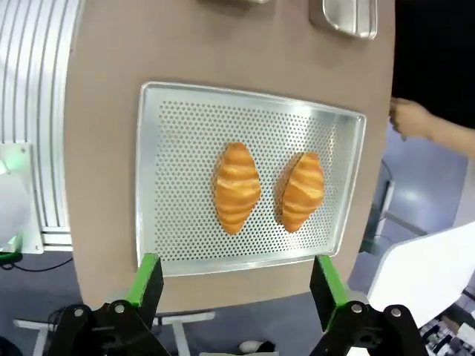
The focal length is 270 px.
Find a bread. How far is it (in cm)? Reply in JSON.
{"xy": [236, 183], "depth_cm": 38.5}
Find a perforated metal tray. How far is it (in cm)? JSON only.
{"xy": [188, 122], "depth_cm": 38.0}
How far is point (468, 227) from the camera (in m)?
0.87
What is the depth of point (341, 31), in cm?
37.0
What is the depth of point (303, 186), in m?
0.43
